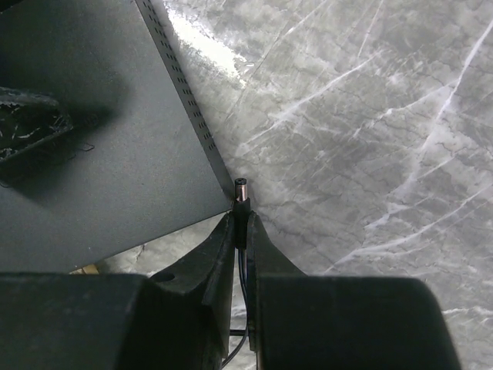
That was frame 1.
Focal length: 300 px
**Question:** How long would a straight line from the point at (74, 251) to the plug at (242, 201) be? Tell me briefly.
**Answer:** Estimated: 8 cm.

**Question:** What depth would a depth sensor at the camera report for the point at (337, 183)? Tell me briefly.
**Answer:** The camera is 14 cm from the point at (337, 183).

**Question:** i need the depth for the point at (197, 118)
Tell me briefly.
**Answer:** Somewhere near 13 cm.

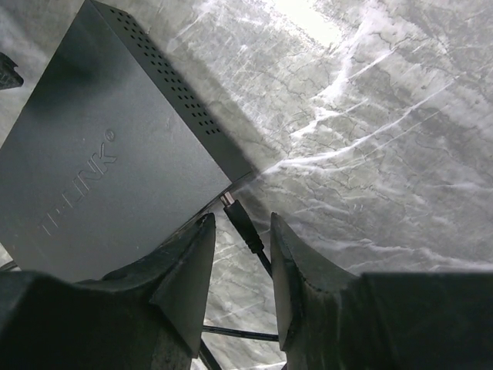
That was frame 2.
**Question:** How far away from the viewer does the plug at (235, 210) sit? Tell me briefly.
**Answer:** Maybe 14 cm.

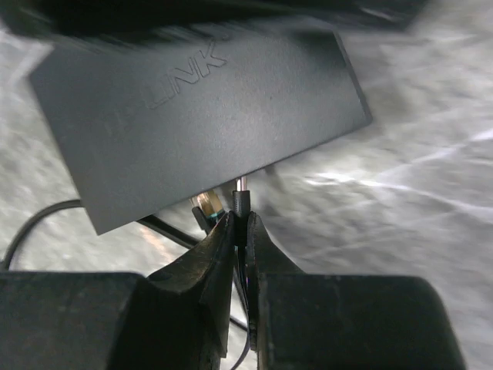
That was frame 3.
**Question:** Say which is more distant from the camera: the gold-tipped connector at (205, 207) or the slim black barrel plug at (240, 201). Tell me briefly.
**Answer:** The gold-tipped connector is further.

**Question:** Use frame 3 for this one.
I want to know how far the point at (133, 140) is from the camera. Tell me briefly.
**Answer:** The camera is 15 cm from the point at (133, 140).

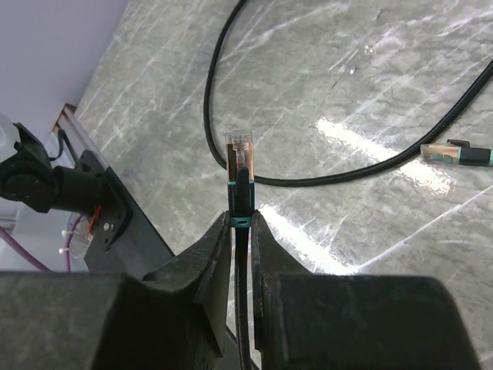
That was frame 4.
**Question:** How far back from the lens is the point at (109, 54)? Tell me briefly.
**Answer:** The point at (109, 54) sits about 57 cm away.

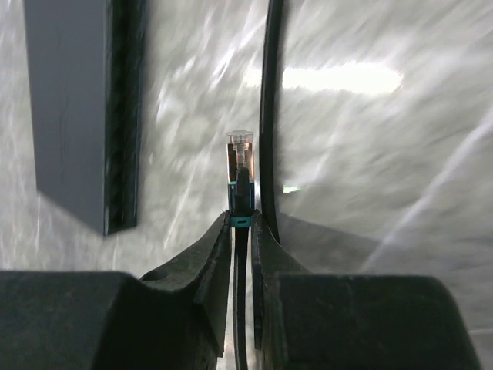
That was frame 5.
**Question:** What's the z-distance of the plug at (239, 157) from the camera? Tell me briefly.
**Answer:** That's 13 cm.

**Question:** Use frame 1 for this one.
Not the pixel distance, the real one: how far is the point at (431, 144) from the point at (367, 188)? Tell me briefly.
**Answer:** About 3 cm.

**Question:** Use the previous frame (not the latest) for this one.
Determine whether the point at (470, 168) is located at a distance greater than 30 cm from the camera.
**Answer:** No

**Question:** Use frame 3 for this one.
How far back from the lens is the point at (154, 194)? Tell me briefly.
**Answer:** Maybe 15 cm.

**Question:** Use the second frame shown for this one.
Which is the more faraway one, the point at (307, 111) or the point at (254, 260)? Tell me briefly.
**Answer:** The point at (254, 260) is the more distant one.

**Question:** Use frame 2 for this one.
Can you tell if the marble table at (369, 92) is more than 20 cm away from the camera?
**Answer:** No

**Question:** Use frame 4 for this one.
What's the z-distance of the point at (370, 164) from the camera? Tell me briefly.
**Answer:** Somewhere near 24 cm.

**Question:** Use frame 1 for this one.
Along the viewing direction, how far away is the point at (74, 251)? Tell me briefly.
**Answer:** Close to 13 cm.

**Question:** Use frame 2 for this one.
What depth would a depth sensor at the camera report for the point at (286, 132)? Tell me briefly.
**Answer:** It's 14 cm away.

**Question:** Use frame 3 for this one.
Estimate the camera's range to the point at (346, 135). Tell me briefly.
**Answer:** The camera is 13 cm from the point at (346, 135).

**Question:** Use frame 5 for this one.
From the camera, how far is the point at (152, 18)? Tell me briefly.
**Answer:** Somewhere near 17 cm.

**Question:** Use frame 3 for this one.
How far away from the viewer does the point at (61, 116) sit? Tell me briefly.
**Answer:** Somewhere near 17 cm.

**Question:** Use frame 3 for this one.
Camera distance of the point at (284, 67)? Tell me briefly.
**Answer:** Estimated at 11 cm.

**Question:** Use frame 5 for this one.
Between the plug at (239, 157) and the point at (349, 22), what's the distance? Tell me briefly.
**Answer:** Best guess: 7 cm.

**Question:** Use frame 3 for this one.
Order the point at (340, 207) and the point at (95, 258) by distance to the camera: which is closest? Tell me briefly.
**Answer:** That would be the point at (340, 207).

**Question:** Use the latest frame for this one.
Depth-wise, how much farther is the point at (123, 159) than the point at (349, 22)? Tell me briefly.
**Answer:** 8 cm more distance.

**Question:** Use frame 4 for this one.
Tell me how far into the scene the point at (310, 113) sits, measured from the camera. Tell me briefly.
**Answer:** Close to 28 cm.

